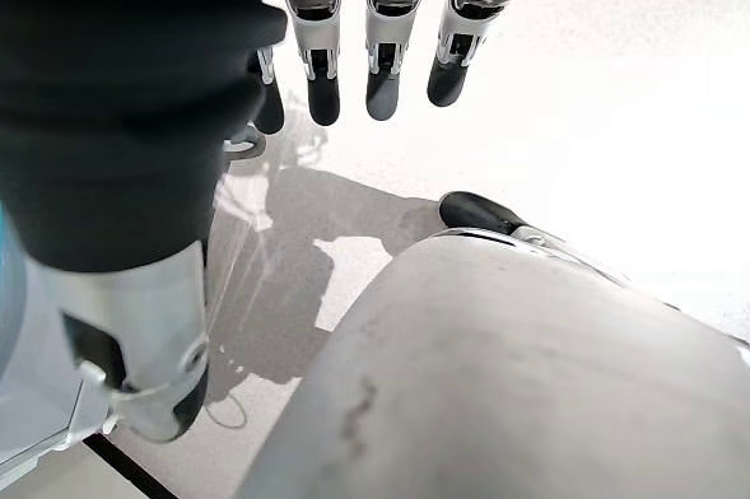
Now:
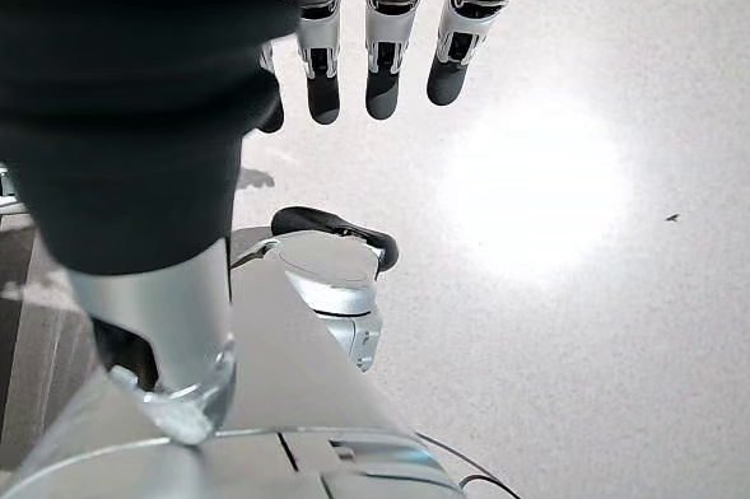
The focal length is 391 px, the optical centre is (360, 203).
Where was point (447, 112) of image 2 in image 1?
[661, 120]
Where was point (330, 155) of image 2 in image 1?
[509, 143]
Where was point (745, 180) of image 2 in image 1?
out of view
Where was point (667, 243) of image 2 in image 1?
out of view
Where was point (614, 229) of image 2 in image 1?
out of view
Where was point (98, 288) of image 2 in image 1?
on the gripper
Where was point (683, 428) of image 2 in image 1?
out of view
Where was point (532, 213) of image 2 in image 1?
[737, 253]
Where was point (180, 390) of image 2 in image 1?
on the gripper
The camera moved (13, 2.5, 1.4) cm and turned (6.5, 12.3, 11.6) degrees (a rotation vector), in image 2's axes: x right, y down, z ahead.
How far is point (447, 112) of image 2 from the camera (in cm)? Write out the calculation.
Match in image 1: (661, 120)
Lens distortion: small
Corrected for the turn = (661, 120) rotated by (-6.5, -12.3, -11.6) degrees = (526, 130)
Parallax in x = 526 - 447 = 79 px
Pixels from centre = 526 - 360 = 166 px
Depth = (focal length * move right - pixels from centre * move ahead) / parallax = (391 * 13 - 166 * 1.4) / 79 = (5083 - 232.4) / 79 = 4850.6 / 79 = 61.4 cm
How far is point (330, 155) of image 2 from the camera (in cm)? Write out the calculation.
Match in image 1: (509, 143)
Lens distortion: small
Corrected for the turn = (509, 143) rotated by (-6.5, -12.3, -11.6) degrees = (408, 171)
Parallax in x = 408 - 330 = 78 px
Pixels from centre = 408 - 360 = 48 px
Depth = (focal length * move right - pixels from centre * move ahead) / parallax = (391 * 13 - 48 * 1.4) / 78 = (5083 - 67.2) / 78 = 5015.8 / 78 = 64.3 cm
